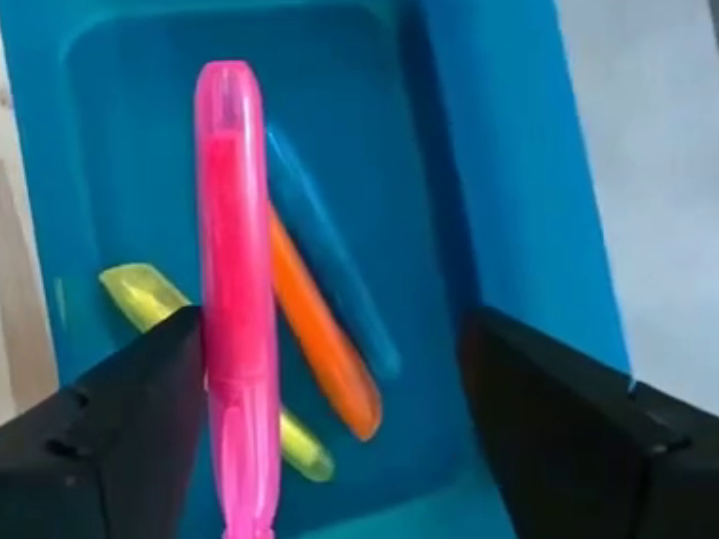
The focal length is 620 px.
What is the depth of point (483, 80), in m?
0.173
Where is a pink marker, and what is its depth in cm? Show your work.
Position in the image: (229, 299)
Endpoints: (203, 307), (275, 304)
Apparent size = √((275 − 203)² + (307 − 304)²) = 72 px
Physical size ≈ 1.3 cm
Depth = focal length × physical size / apparent size = 620 × 1.3 / 72 = 11.2 cm
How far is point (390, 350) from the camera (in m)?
0.195
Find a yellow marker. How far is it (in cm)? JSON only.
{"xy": [150, 303], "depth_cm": 17.1}
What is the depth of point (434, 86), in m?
0.194
